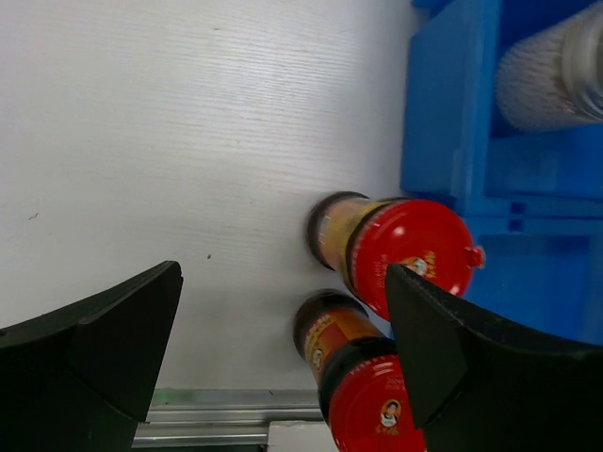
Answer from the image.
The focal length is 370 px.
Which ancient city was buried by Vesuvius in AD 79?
Pompeii was buried by the eruption of Vesuvius in AD 79.
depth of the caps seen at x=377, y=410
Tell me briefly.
7.7 inches.
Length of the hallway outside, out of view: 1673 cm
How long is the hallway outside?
The hallway outside is 1673 cm long.
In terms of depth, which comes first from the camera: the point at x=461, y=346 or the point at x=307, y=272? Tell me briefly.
The point at x=461, y=346.
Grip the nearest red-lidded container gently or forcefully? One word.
Gently
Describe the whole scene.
Two containers with red lids and orange labels lie on their sides on a pale surface, near the dark fingers of a gripper. On the right is a blue plastic bin with a pale, speckled container inside. A metallic strip runs along the bottom edge of the surface.
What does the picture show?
A gripper is positioned over a pale surface with two red-lidded containers beside a blue plastic bin.
